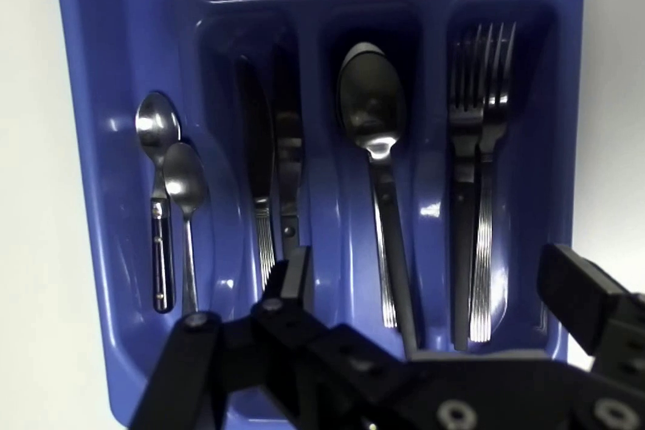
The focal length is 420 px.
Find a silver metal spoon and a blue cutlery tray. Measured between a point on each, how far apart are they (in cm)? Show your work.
Silver metal spoon: pixel (158, 131), depth ≈ 27.4 cm
Blue cutlery tray: pixel (153, 41), depth ≈ 27.6 cm
Gap across the image ≈ 6.0 cm
Depth gap = 27.6 − 27.4 = 0.2 cm
Total distance = √(gap across the image² + depth gap²) = √(6.0² + 0.2²) = 6.0 cm
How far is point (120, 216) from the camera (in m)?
0.268
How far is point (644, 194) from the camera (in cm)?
26.3
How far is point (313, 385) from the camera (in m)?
0.093
